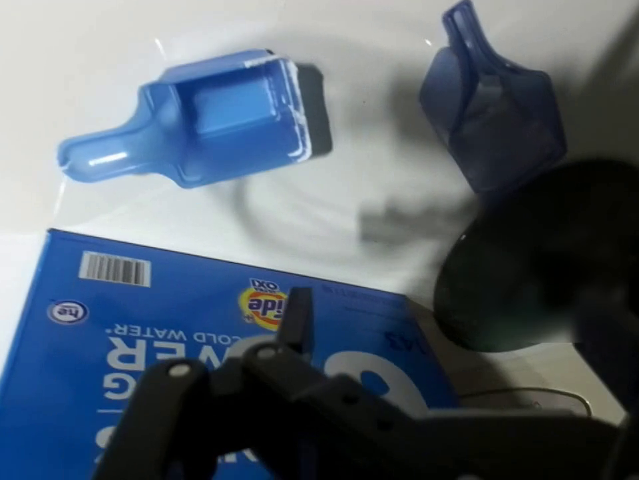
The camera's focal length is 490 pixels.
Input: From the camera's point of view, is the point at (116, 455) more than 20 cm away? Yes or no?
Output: no
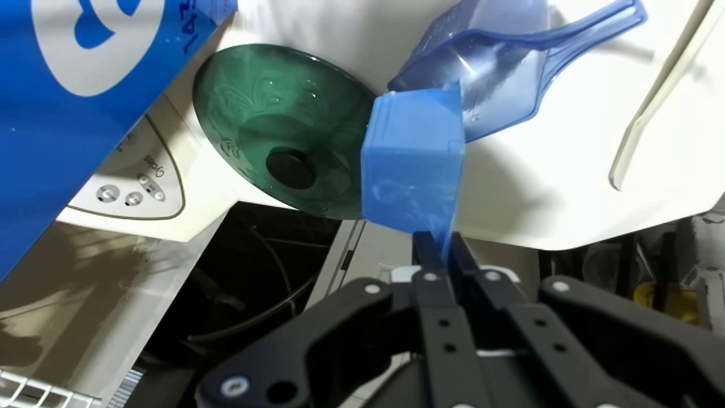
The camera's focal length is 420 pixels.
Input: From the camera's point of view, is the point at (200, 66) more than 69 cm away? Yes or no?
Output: no
